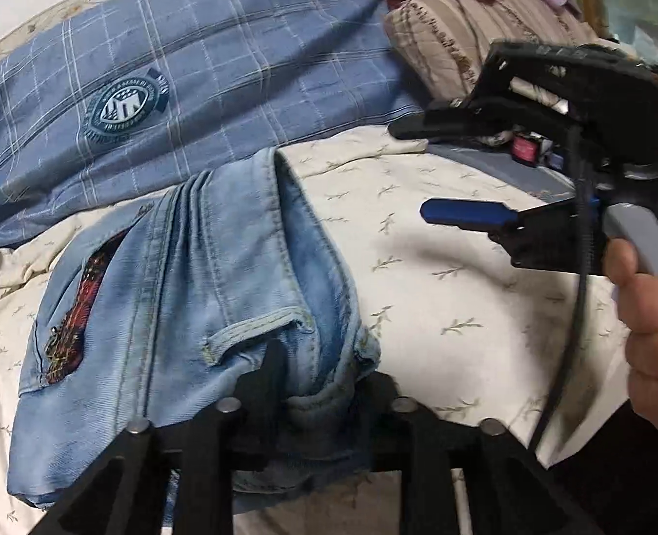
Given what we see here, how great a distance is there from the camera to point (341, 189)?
31.8 centimetres

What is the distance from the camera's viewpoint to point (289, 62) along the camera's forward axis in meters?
0.410

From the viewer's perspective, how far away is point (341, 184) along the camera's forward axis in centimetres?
32.8

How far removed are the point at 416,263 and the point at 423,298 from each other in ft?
0.115

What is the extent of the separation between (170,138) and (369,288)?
0.376 meters

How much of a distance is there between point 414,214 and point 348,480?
8.58 inches

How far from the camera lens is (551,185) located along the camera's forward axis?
1.185ft

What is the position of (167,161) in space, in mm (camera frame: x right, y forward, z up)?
(-244, 387, 162)

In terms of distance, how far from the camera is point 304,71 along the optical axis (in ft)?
1.450

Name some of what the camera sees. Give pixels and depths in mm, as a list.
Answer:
- faded light-blue denim pants [198, 298]: 134 mm
- cream leaf-print bed cover [437, 288]: 203 mm

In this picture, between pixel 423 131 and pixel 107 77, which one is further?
pixel 107 77

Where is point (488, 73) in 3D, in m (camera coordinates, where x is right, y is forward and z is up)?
(0.063, 0.086, 0.075)

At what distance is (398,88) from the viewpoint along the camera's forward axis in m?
0.505

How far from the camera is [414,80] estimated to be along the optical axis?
0.507 metres

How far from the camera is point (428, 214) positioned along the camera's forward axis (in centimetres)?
17.3

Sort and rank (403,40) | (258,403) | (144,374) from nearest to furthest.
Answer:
(258,403) → (144,374) → (403,40)

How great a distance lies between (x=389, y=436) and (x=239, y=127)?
470mm

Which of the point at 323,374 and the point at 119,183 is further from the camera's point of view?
the point at 119,183
